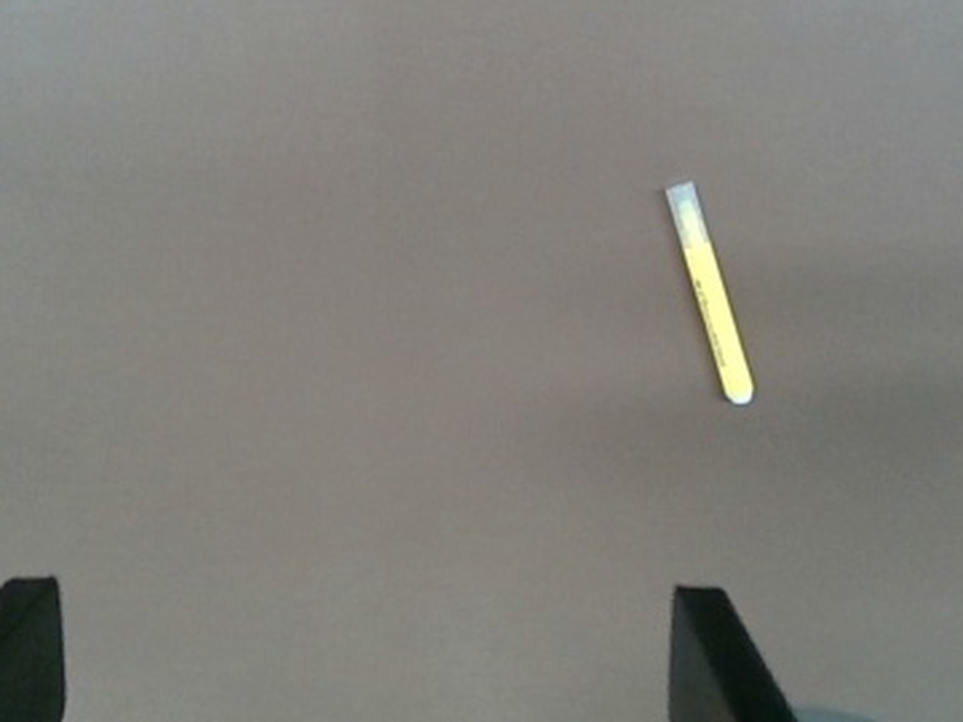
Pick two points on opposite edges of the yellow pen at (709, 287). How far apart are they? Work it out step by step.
Physical span ~ 13.4 cm
Edge pixels: (679, 184), (743, 402)
Apparent span = sqrt((743 - 679)**2 + (402 - 184)**2) = 227 px
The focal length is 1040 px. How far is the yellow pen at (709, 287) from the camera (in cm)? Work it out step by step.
Distance = focal length * physical span / apparent span = 1040 * 13.4 / 227 = 61.4 cm
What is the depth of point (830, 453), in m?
0.615
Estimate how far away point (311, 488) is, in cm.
60.9
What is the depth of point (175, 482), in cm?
60.6
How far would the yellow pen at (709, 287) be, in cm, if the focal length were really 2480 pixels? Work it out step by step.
Distance = focal length * physical span / apparent span = 2480 * 13.4 / 227 = 146.4 cm
